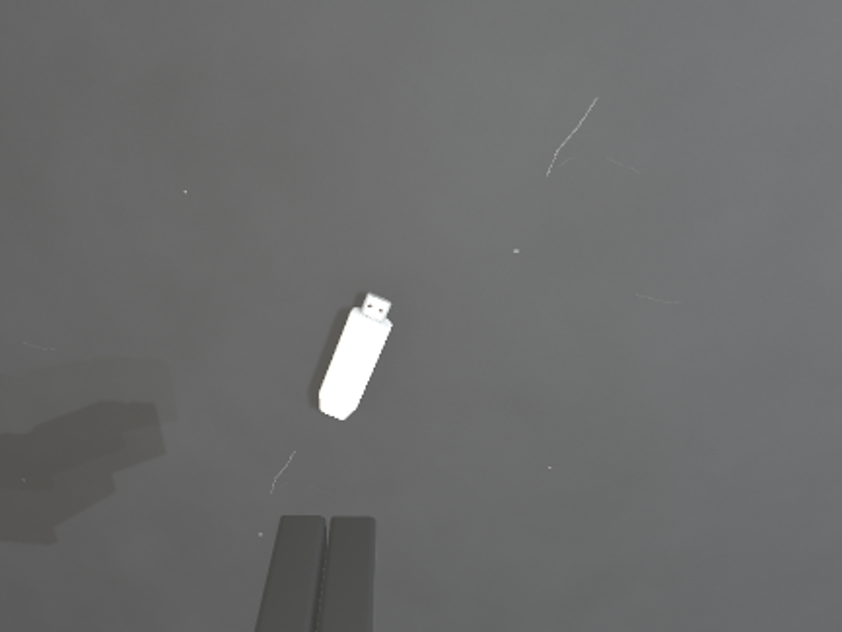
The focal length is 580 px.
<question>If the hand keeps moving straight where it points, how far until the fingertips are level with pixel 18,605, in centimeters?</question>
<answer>Approximately 10.6 cm.</answer>
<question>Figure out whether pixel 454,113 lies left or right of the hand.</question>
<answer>For pixel 454,113, it's right.</answer>
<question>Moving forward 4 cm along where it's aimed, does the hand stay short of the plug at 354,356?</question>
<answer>yes</answer>
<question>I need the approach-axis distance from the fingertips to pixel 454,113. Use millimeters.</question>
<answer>90 mm ahead.</answer>
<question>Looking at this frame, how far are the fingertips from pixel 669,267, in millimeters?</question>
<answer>About 127 mm straight-line.</answer>
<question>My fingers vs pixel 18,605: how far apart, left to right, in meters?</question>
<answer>My estimate is 0.168 m to the left.</answer>
